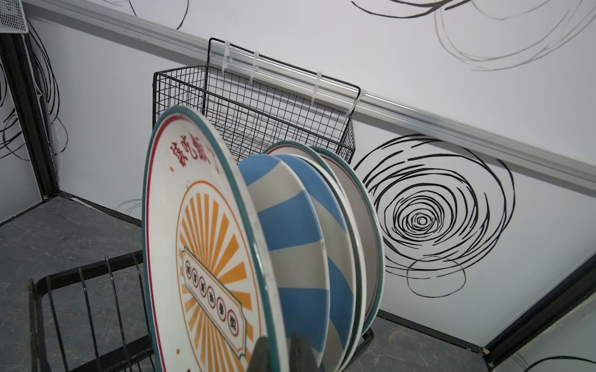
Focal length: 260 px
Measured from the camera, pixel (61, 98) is 57.1 cm away.
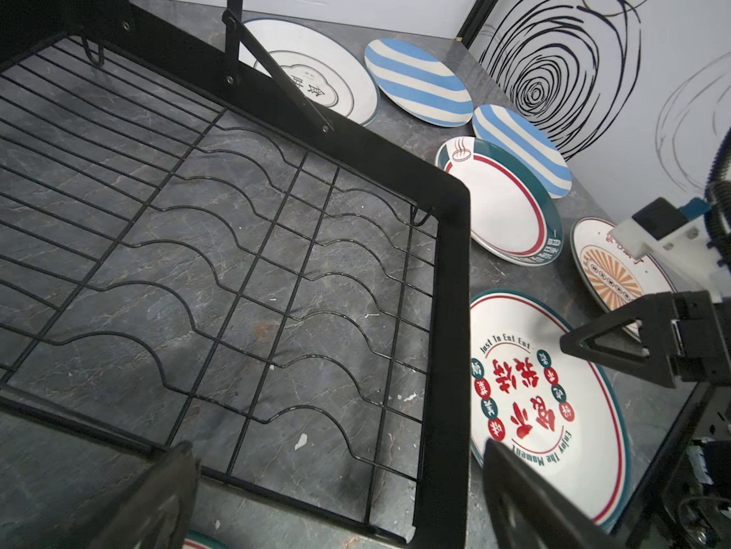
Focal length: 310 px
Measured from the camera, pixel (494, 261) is 38.9 cm away.
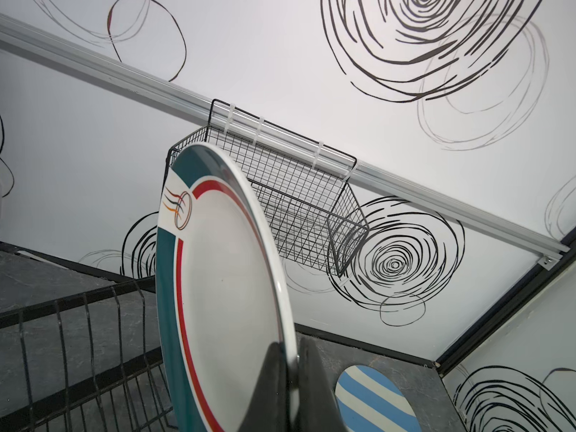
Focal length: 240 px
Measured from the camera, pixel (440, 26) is 36.1 cm away.
